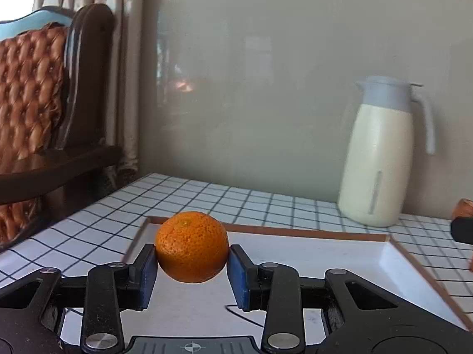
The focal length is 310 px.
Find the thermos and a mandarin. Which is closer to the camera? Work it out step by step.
Thermos: pixel (382, 156), depth ≈ 47.5 cm
Mandarin: pixel (192, 246), depth ≈ 13.9 cm
Comparison: 13.9 < 47.5
Answer: mandarin
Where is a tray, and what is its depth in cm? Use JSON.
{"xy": [400, 255], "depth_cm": 32.3}
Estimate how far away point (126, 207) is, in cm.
53.0
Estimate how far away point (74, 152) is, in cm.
58.8
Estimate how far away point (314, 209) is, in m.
0.58
